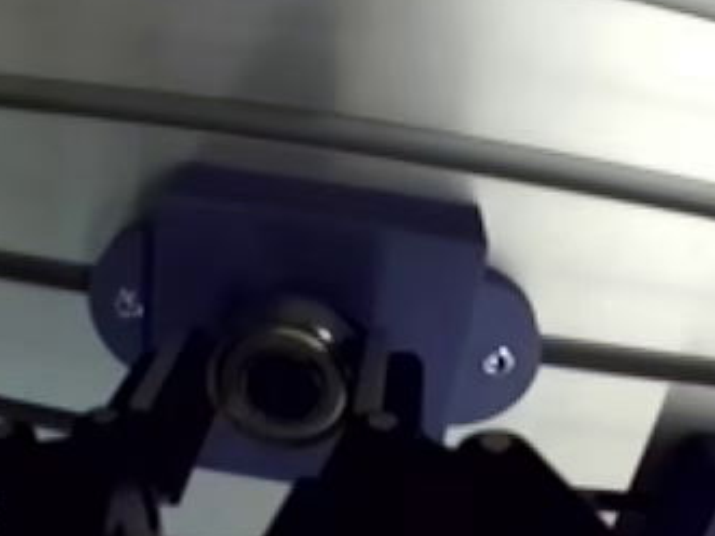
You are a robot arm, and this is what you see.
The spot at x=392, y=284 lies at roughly 7.4 in from the camera.
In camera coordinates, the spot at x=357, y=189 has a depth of 7.9 in.
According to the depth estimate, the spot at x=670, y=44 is 7.2 in from the camera.
